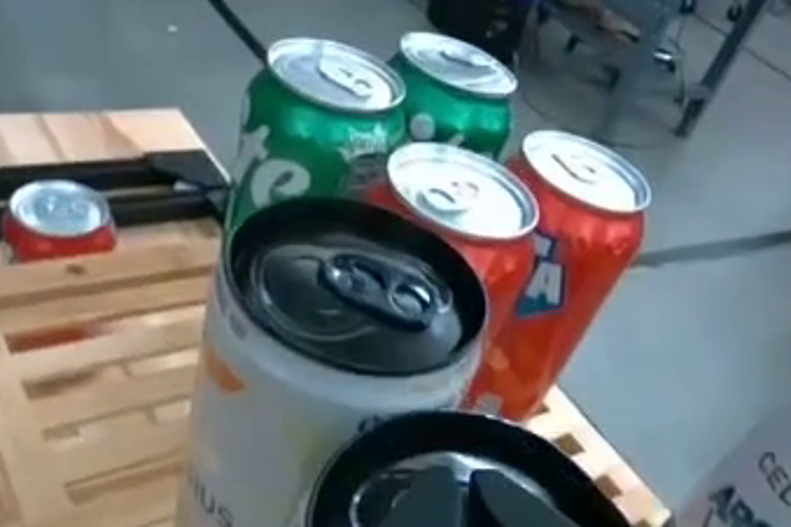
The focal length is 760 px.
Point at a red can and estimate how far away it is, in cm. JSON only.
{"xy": [57, 218], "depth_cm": 44.4}
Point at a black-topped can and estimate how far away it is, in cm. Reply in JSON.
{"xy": [362, 483], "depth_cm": 11.8}
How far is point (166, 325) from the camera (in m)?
0.34
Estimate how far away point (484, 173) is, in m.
0.27
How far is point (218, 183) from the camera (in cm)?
69.0
